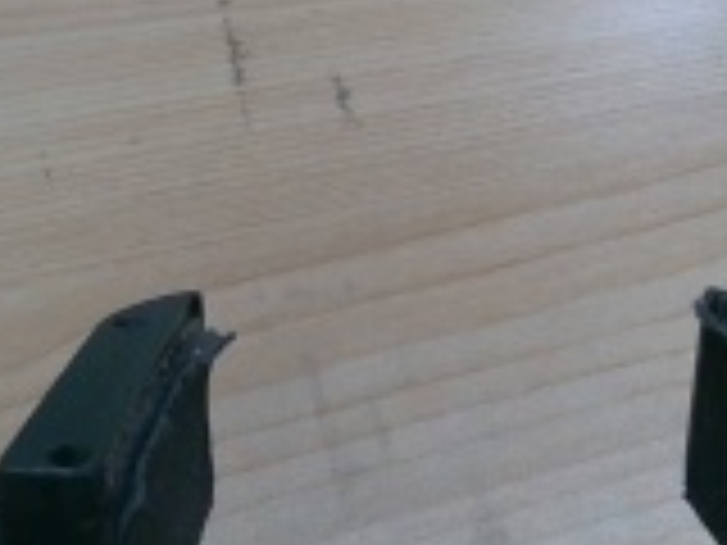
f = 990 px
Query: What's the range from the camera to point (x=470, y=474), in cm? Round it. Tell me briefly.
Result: Around 16 cm.
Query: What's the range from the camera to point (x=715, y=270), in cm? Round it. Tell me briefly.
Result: Around 19 cm.
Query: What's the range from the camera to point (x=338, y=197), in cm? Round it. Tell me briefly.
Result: Around 20 cm.
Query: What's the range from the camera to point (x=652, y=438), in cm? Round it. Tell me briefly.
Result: Around 17 cm.
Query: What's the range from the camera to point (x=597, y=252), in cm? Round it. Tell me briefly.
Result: Around 19 cm.
